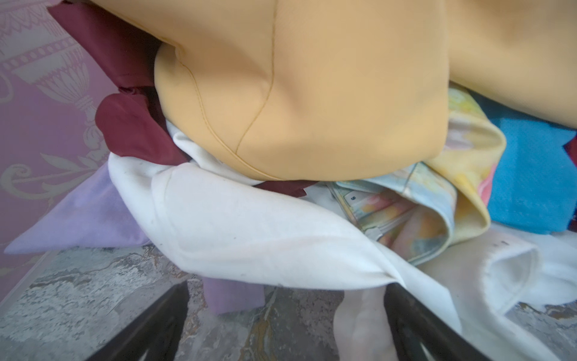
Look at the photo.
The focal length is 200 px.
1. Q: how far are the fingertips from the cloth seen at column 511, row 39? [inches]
around 6.7 in
